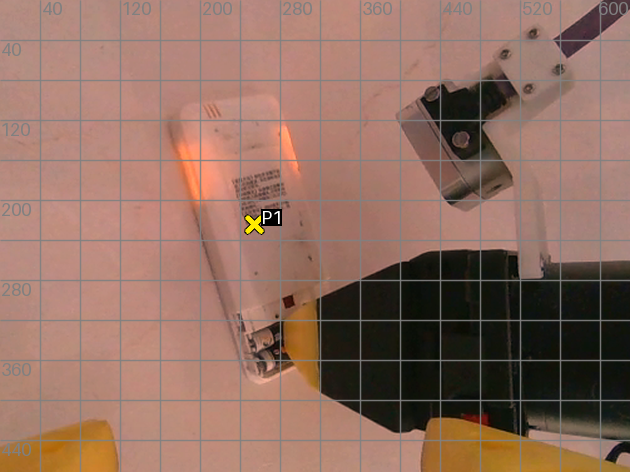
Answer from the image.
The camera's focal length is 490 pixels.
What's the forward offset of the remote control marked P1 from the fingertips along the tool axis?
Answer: 5.3 inches
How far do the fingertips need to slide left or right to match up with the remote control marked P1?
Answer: left 0.2 inches
